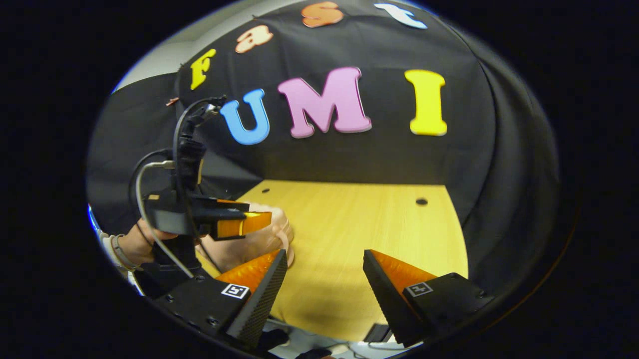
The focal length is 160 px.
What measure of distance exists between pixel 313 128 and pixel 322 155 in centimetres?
15.6

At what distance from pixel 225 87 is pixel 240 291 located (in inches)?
40.21

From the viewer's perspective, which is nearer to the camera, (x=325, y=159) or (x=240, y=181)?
(x=325, y=159)

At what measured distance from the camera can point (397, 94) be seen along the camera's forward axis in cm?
45.5

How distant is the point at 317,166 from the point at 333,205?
244 mm

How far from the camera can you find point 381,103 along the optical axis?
0.502 m

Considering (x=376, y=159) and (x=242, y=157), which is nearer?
(x=376, y=159)

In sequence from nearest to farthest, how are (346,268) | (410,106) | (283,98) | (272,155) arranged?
(346,268) → (410,106) → (283,98) → (272,155)

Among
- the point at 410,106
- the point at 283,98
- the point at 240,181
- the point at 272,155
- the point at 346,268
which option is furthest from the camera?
the point at 240,181

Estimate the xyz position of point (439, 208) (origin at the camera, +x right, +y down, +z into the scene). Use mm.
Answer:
(487, 115, 519)

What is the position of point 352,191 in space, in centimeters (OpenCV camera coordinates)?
(15.9, 4.4, 79.0)

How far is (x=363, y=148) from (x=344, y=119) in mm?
159

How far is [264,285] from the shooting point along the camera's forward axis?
0.258 ft

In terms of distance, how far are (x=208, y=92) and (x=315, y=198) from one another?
1033 millimetres

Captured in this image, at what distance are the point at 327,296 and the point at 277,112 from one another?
2.705 ft

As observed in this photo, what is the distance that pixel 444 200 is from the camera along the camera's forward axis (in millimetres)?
549

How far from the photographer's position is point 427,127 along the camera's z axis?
0.488 meters

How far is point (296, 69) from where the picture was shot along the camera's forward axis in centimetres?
50.7

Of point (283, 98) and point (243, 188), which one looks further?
point (243, 188)

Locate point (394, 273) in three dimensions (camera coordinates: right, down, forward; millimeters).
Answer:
(54, 73, 89)

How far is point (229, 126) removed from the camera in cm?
79.9

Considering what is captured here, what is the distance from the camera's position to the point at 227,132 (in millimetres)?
832

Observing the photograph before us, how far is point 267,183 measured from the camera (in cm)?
111.0
